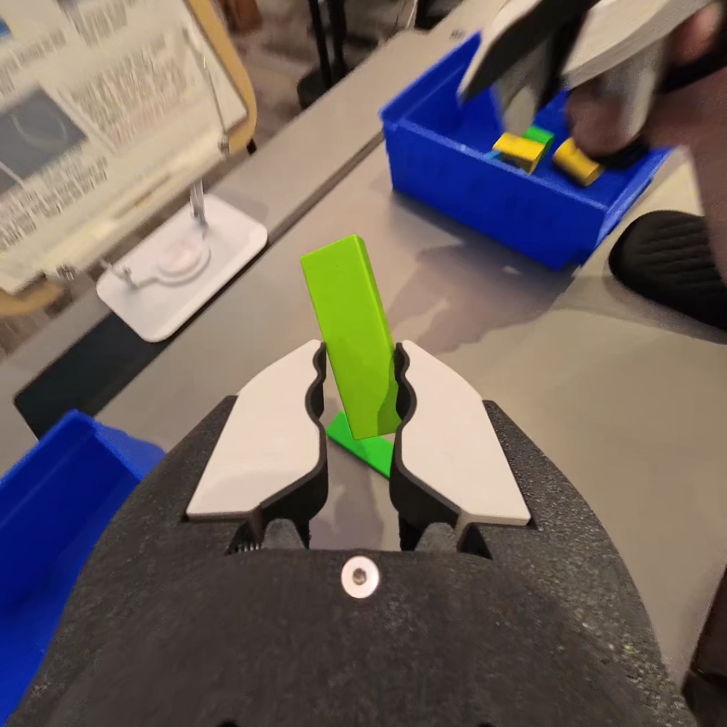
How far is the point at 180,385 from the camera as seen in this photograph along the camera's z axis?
0.373 m

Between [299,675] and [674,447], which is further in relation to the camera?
[674,447]

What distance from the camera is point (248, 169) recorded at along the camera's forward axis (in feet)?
1.696

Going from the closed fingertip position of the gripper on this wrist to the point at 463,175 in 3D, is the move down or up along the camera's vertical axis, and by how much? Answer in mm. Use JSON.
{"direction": "up", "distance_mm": 210}

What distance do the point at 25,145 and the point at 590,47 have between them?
0.373 metres

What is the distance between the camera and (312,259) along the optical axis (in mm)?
141

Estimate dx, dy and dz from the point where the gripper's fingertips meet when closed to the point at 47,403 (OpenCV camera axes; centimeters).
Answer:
(-39.6, 5.9, 23.9)

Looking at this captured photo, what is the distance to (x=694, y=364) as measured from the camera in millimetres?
316

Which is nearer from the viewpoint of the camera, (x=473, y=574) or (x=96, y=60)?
(x=473, y=574)

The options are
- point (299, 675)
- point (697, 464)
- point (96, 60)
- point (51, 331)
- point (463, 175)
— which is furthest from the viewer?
point (51, 331)

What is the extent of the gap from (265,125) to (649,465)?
226.7 centimetres

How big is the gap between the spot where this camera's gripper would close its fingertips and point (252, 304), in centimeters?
31.0

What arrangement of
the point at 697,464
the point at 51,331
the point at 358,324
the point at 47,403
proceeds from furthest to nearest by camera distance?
the point at 51,331 → the point at 47,403 → the point at 697,464 → the point at 358,324

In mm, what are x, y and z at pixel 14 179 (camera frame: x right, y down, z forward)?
(-275, -145, 240)

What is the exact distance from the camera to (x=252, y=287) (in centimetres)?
41.9

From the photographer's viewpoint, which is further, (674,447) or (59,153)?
(674,447)

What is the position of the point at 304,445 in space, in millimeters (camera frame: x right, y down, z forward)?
(-15, 21, 78)

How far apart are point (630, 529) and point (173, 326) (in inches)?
21.22

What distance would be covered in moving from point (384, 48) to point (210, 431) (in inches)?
33.46

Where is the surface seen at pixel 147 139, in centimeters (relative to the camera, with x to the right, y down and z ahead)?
(-20.0, -20.8, 28.3)

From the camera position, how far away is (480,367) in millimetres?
341

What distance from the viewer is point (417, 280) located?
1.293 ft

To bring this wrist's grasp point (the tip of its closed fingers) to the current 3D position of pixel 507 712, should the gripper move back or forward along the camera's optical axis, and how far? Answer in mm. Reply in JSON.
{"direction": "back", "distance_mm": 107}

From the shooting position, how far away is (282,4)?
7.728 ft

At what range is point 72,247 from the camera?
0.273m

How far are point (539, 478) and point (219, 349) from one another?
0.389m

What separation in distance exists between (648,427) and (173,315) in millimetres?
559
